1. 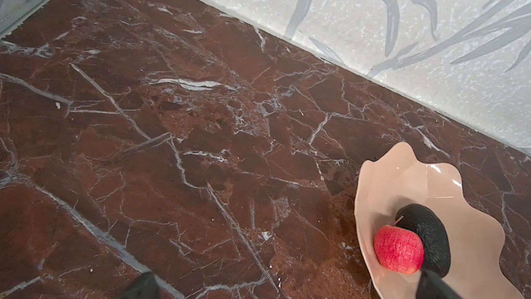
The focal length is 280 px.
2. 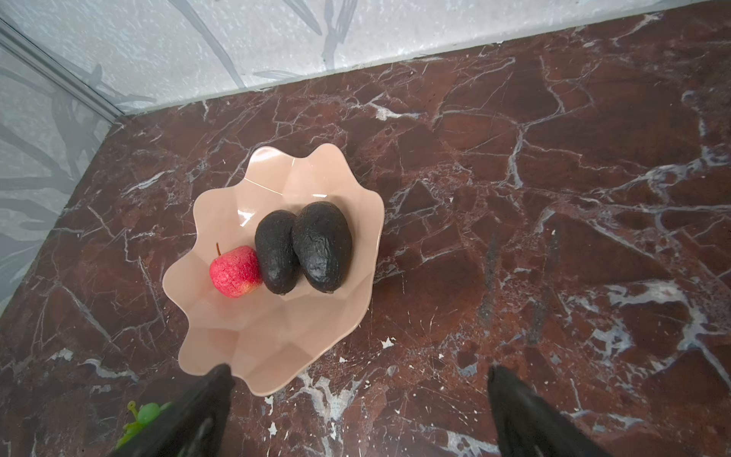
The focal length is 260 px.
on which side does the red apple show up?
Left.
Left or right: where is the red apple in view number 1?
Right.
